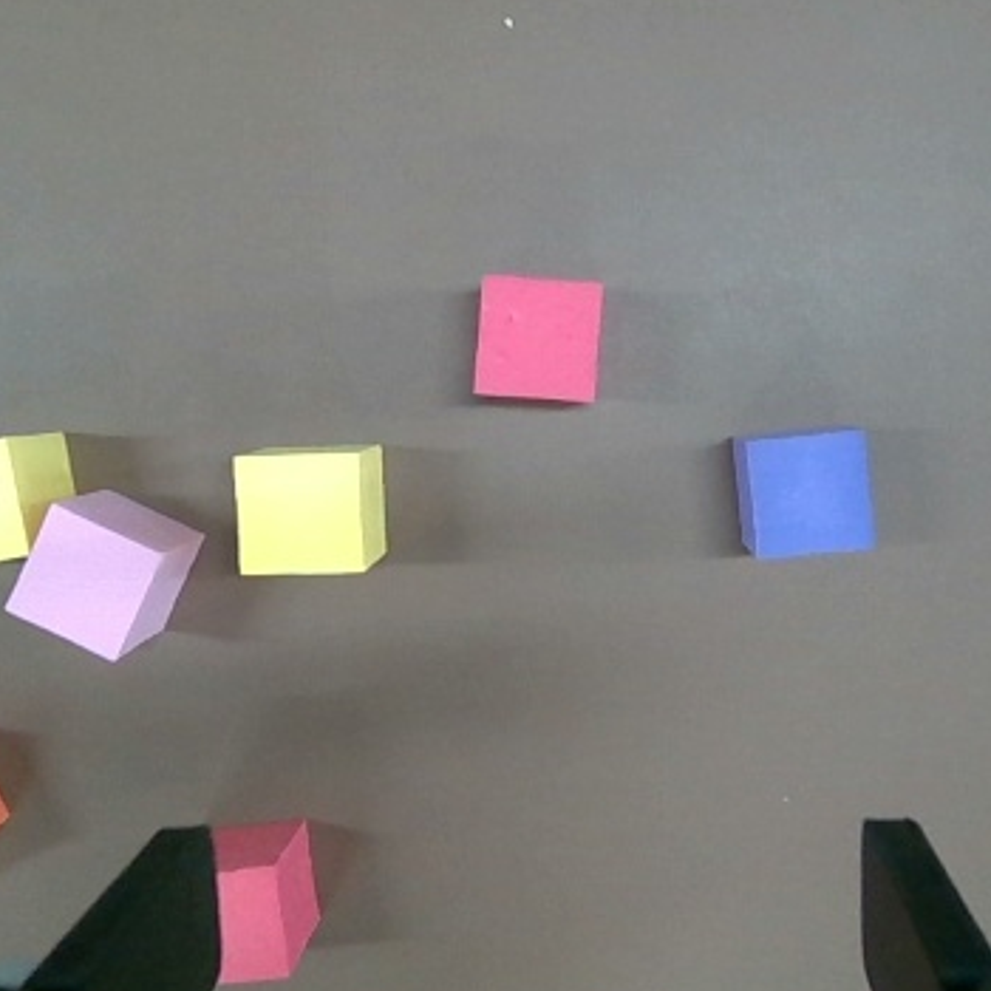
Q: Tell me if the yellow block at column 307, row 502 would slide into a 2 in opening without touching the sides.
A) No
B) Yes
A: A)
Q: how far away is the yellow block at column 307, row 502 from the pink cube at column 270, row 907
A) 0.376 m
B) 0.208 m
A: B)
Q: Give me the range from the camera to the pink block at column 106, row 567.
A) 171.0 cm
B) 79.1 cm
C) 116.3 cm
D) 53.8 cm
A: D)
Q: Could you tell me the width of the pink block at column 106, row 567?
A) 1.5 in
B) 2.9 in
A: B)
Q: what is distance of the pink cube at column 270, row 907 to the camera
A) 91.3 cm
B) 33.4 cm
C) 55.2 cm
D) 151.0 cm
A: C)
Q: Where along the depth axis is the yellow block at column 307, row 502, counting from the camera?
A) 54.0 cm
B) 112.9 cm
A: A)
